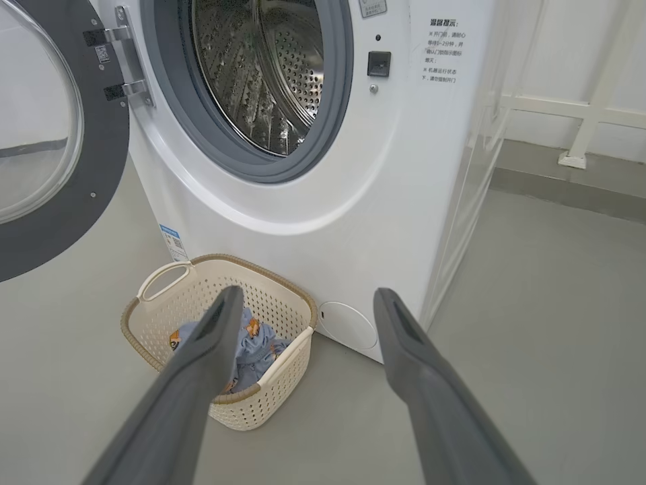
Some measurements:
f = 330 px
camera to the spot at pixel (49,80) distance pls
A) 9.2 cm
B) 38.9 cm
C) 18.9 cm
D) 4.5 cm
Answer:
B
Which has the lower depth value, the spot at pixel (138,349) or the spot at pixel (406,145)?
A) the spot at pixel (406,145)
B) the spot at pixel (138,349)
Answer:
A
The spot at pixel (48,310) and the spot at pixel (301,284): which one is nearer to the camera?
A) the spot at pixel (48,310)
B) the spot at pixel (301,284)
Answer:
B
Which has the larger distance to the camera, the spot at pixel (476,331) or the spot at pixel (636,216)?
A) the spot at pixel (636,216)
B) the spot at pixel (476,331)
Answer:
A
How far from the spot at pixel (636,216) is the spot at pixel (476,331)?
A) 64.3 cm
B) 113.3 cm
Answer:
A
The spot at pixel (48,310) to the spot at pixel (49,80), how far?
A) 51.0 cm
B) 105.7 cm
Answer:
A
